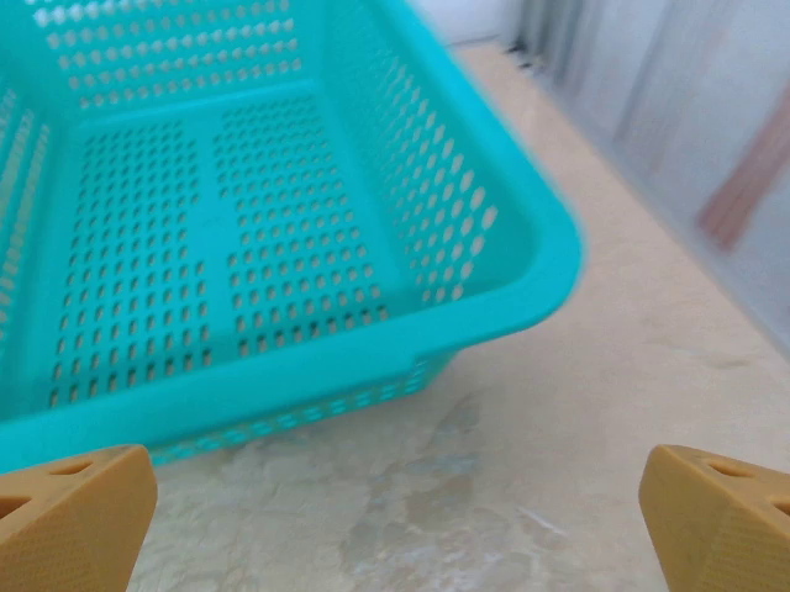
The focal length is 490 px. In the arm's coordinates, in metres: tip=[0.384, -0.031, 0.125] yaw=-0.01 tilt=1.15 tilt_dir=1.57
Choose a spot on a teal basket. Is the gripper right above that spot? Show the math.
Teal basket: at (269, 209)
Going straight down, the gripper lands at: (403, 575)
Offset right in the image ≈ -0.082 m
Offset up in the image ≈ 0.196 m
Image right, in the arm's axes = (cos(yaw), sin(yaw)) = (cos(-0.01), sin(-0.01)) = (1.000, -0.010)
Image up, in the arm's axes = (-sin(yaw), cos(yaw)) = (0.010, 1.000)
Move = offset right × image right + offset up × image up = -0.082 × (1.000, -0.010) + 0.196 × (0.010, 1.000) = (-0.080, 0.197) m
New position = tip + move = (0.384, -0.031) + (-0.080, 0.197) = (0.304, 0.166) m
Length of the move = √((-0.080)² + 0.197²) = 0.213 m
Lined up (within 0.02 m)? 0.213 ≥ 0.02, so no
